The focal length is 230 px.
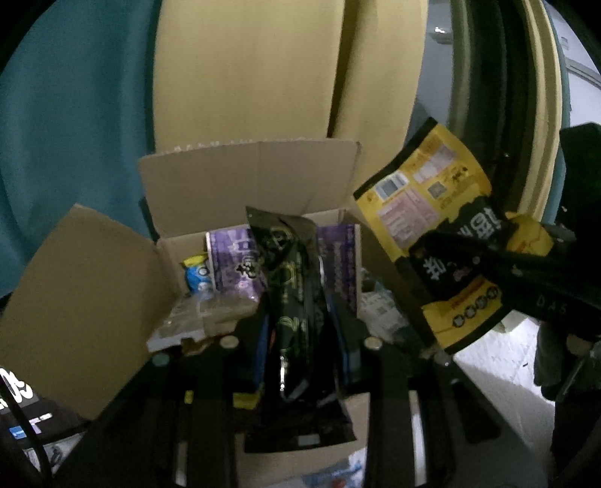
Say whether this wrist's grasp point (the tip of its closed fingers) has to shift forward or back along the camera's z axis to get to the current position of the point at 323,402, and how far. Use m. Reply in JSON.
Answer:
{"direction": "back", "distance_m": 0.043}

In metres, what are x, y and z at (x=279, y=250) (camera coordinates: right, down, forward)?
(-0.010, 0.004, 0.125)

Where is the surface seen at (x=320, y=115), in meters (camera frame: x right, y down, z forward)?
(0.026, -0.145, 0.232)

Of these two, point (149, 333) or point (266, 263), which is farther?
point (149, 333)

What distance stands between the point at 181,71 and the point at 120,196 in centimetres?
17.0

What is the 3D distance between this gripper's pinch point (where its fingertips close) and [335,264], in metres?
0.074

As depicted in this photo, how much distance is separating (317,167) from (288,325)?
0.721 feet

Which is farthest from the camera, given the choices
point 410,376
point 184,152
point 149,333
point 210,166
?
point 210,166

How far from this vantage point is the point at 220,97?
0.593 feet

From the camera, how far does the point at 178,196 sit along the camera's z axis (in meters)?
0.225

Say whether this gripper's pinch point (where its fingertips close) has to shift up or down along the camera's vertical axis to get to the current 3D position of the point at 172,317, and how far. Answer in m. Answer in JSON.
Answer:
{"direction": "down", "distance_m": 0.027}

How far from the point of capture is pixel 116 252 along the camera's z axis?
6.99 inches

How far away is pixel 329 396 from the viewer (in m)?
0.088

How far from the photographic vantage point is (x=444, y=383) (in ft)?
0.179

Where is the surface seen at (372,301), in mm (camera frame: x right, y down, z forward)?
(81, 63, 236)

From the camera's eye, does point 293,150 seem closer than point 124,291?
No

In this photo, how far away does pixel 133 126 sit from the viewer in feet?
0.635

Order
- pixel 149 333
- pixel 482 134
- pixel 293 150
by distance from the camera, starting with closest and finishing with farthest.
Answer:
pixel 149 333
pixel 293 150
pixel 482 134

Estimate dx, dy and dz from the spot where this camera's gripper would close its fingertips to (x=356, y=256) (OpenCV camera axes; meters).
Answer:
(0.049, -0.024, 0.057)

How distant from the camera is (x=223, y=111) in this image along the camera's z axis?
7.53 inches

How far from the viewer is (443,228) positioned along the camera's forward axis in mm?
135

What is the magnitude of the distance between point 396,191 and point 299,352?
0.468 feet

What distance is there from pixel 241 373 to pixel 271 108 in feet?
0.754

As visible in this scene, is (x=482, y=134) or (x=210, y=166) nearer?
(x=210, y=166)

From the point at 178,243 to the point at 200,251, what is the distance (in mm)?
31

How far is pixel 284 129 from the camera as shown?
22.8cm

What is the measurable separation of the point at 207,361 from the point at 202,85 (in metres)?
0.221
